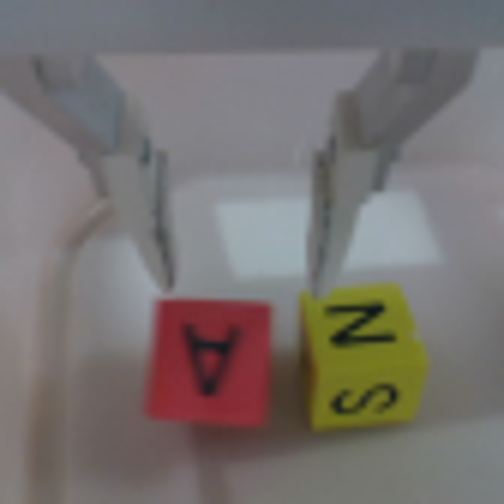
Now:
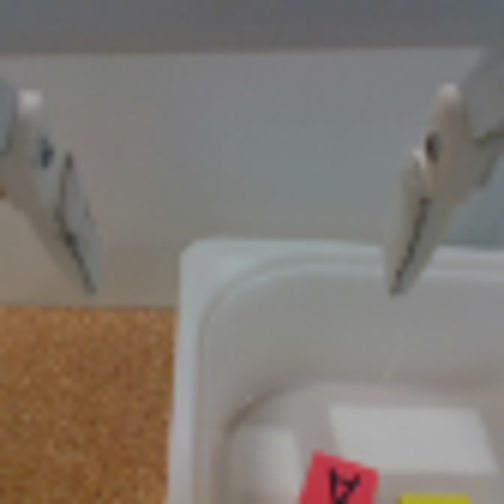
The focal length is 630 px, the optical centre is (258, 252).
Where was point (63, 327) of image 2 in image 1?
out of view
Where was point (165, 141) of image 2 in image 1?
out of view
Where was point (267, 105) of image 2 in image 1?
out of view
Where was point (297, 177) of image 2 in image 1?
out of view
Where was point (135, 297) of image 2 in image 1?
out of view
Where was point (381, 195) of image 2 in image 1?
out of view
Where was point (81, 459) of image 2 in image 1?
out of view
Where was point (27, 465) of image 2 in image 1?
out of view
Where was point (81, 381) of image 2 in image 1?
out of view
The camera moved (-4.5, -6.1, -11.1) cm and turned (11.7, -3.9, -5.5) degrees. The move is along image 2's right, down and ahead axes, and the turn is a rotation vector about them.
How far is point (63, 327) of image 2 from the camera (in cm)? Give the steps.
Same point in image 1: out of view, so can't triangulate
Depth ~ 44.2 cm
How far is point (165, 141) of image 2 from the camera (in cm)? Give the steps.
Same point in image 1: out of view, so can't triangulate
Depth ~ 41.7 cm
